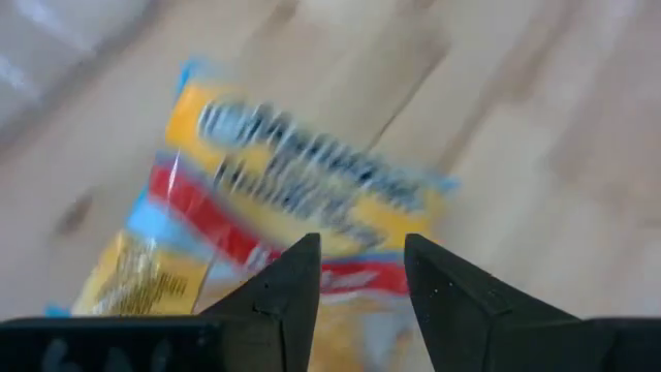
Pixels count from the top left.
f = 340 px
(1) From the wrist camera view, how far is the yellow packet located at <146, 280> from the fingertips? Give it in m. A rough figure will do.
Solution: 0.07
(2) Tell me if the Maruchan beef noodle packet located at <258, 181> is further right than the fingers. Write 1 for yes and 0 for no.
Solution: 0
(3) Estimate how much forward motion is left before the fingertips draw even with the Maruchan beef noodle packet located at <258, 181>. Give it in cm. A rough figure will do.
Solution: 2
